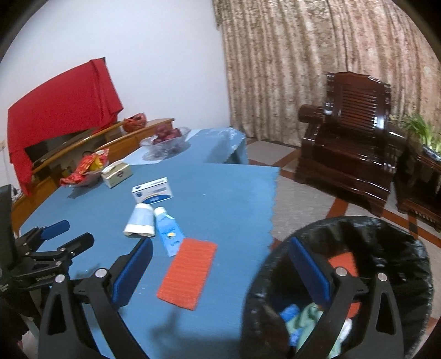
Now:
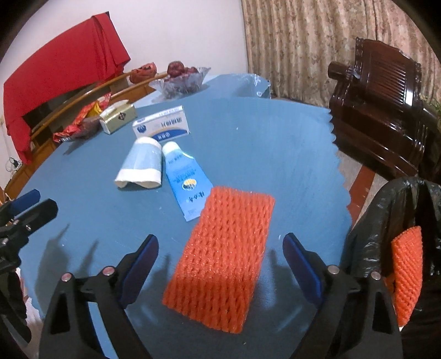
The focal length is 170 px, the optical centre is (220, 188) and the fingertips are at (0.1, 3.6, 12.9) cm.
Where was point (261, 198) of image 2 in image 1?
[209, 244]
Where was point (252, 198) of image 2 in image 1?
[204, 245]
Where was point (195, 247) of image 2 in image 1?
[172, 269]
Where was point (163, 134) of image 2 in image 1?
[154, 198]
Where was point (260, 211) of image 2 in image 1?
[207, 252]
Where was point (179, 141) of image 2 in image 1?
[165, 204]
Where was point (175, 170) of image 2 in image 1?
[162, 226]
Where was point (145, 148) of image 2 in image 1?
[143, 211]
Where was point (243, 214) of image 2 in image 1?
[198, 253]
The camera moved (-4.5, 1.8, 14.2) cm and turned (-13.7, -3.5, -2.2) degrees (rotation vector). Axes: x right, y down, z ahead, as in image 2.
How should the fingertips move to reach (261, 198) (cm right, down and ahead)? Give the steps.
Match in image 1: (209, 244)
Lens distortion: small
Without the rotation = (209, 244) rotated by (13.7, 3.5, 2.2) degrees = (218, 201)
Parallax in x = 218 - 261 = -43 px
Pixels from centre = 218 - 220 = -2 px
Depth = (focal length * move right - pixels from centre * move ahead) / parallax = (170 * (-4.5) - (-2) * 14.2) / (-43) = (-765 - (-28.4)) / (-43) = -736.6 / (-43) = 17.1 cm
Right of the camera = (x - centre x) * depth / focal length = (261 - 220) * 17.1 / 170 = 4.1 cm
Down from the camera = (y - centre y) * depth / focal length = (198 - 188) * 17.1 / 170 = 1.0 cm
Offset = (right, down, depth) - fingertips = (4.1, 1.0, 17.1) - (0.1, 3.6, 12.9) = (4.0, -2.6, 4.2) cm
Between the fingers? no
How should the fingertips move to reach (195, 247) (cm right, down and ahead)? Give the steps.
Match in image 1: (172, 269)
Lens distortion: too large to triangulate
Depth by eye ~ 14.2 cm
Right of the camera ~ -2.3 cm
Down from the camera ~ 5.2 cm
Offset = (right, down, depth) - fingertips = (-2.3, 5.2, 14.2) - (0.1, 3.6, 12.9) = (-2.4, 1.6, 1.3) cm
Between the fingers? no
